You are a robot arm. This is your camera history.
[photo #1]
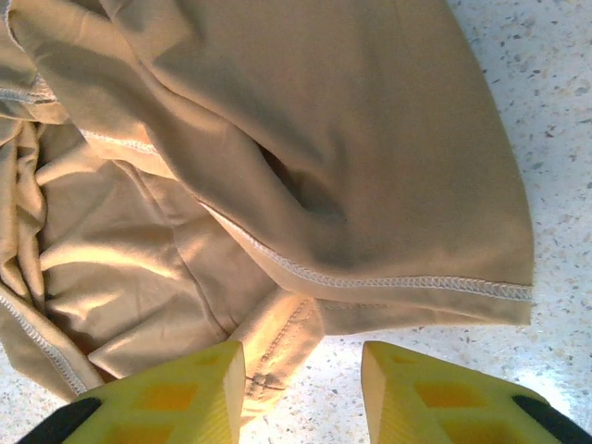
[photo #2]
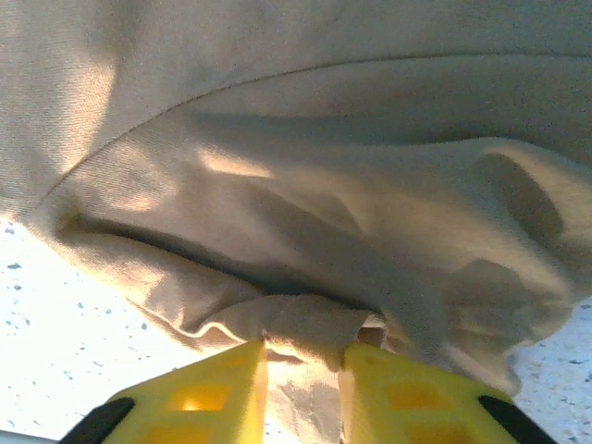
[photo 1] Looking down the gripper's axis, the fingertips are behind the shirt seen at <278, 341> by 0.070 meters.
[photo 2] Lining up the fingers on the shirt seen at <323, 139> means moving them 0.004 meters right and 0.053 meters up.
